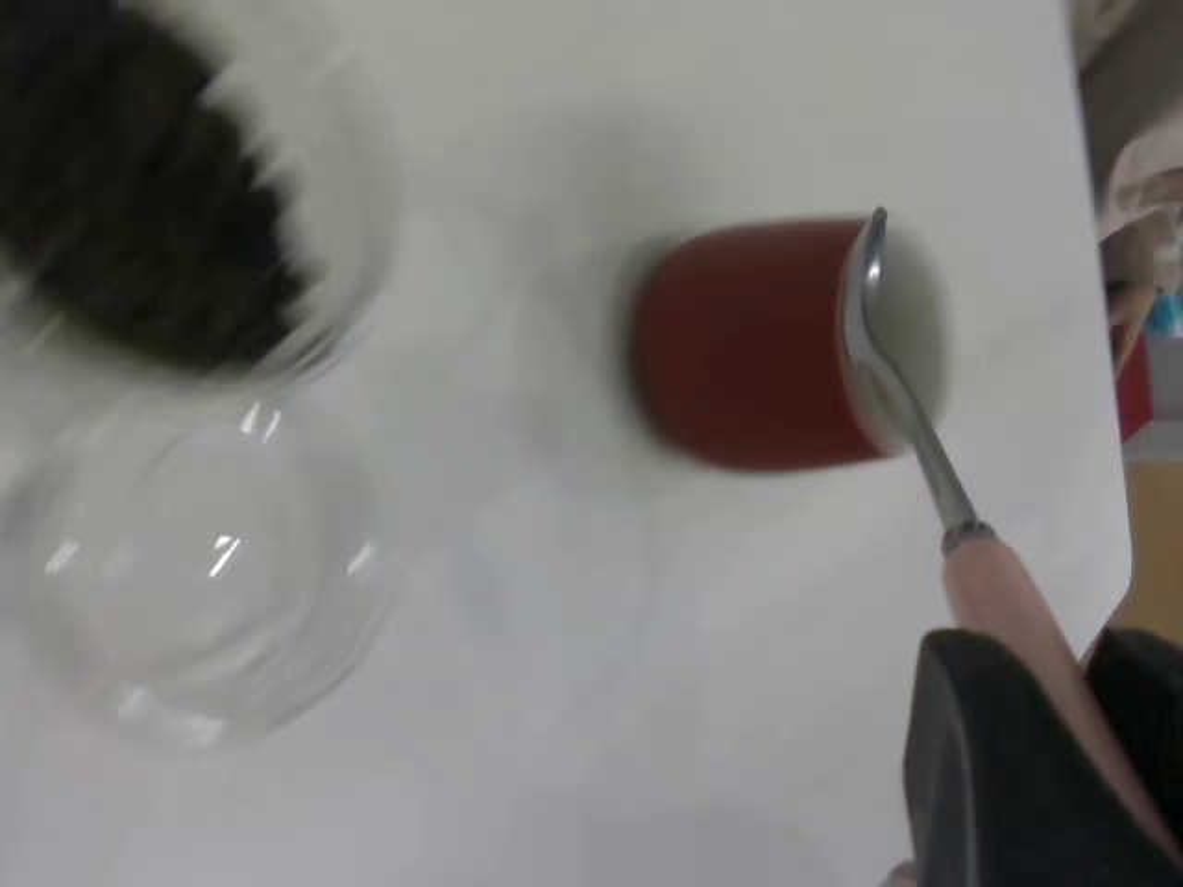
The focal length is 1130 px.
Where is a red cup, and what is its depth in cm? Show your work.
Pixel: (736, 333)
Edges: (744, 227), (764, 470)
Apparent size = √((764 - 744)² + (470 - 227)²) = 244 px
Physical size ≈ 8.2 cm
Distance from the camera = focal length × physical size / apparent size = 1130 × 8.2 / 244 = 38.0 cm
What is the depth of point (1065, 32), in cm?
77.7
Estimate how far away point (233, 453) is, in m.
0.28
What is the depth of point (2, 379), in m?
0.24
